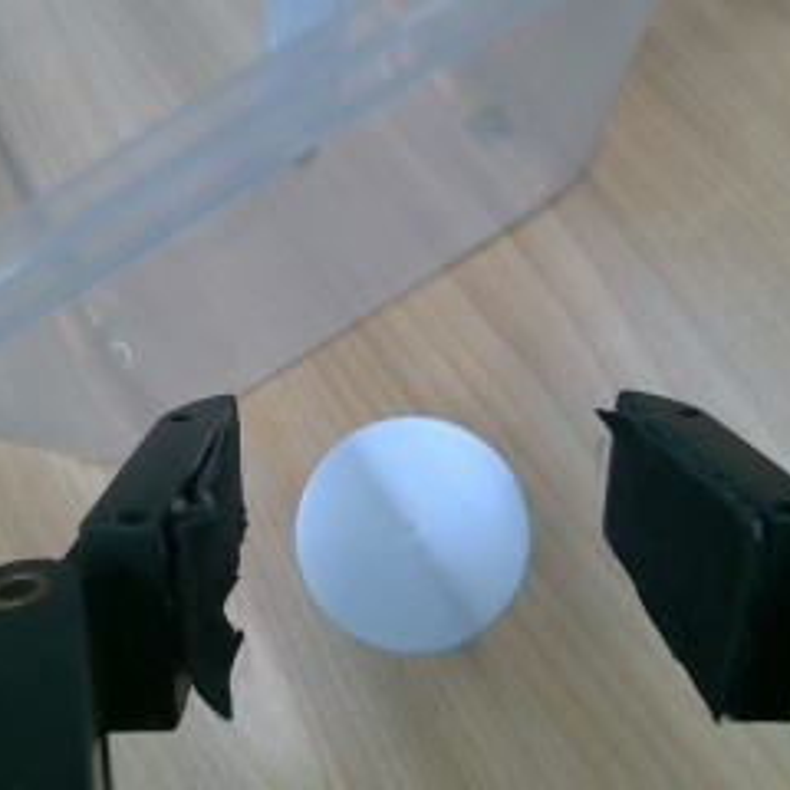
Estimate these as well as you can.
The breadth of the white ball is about 3.9 centimeters.
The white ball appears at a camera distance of 12.3 centimeters.
